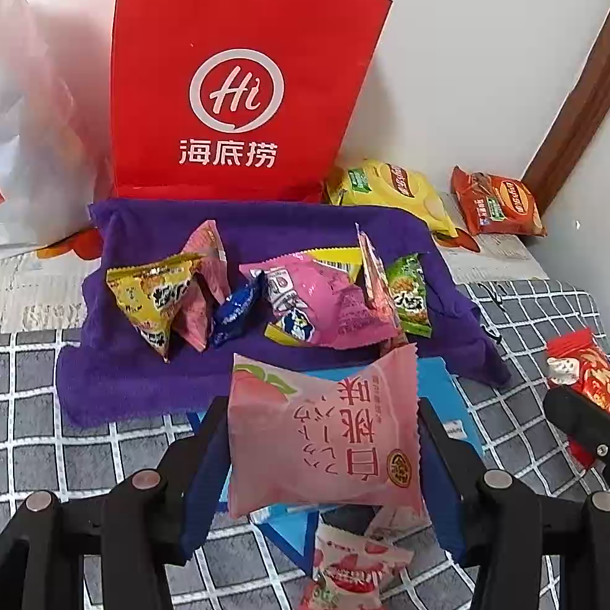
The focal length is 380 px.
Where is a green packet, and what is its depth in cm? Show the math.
Position in the image: (407, 290)
Edge pixels: (401, 257), (416, 336)
Span in pixels = √((416 − 401)² + (336 − 257)²) = 80 px
Real span ≈ 7.5 cm
Distance = focal length × real span ÷ span in pixels = 380 × 7.5 ÷ 80 = 35.6 cm
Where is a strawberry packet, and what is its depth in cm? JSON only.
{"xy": [352, 586], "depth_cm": 18.5}
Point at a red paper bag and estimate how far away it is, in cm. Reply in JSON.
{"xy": [234, 88], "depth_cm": 28.9}
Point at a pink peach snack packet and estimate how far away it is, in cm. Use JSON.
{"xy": [327, 429], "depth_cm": 10.1}
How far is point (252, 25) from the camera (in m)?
0.244
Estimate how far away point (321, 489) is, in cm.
10.0
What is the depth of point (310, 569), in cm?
20.7
